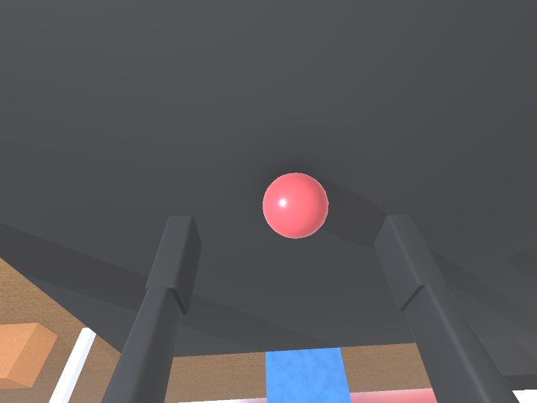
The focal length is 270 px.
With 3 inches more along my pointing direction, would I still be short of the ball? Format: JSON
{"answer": false}
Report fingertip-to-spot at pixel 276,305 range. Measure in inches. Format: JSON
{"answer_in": 9.6}
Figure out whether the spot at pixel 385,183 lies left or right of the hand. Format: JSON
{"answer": "right"}
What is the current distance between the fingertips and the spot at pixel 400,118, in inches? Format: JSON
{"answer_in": 4.3}
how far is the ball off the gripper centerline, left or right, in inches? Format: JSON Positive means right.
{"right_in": 0.3}
